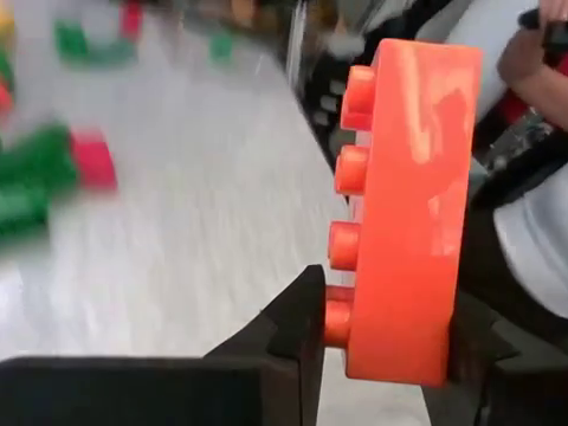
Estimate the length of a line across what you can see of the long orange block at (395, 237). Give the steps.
Actual size ≈ 7.3 cm
Edge pixels: (380, 380), (416, 40)
Size in the image = sqrt((416 - 380)^2 + (380 - 40)^2) = 342 px
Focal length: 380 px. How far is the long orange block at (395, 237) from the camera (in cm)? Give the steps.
Distance = focal length * actual size / size in the image = 380 * 7.3 / 342 = 8.1 cm
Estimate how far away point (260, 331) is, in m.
0.07
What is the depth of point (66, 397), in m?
0.04
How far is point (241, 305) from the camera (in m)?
0.34
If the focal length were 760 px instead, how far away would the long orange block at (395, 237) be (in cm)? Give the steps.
Distance = focal length * actual size / size in the image = 760 * 7.3 / 342 = 16.2 cm
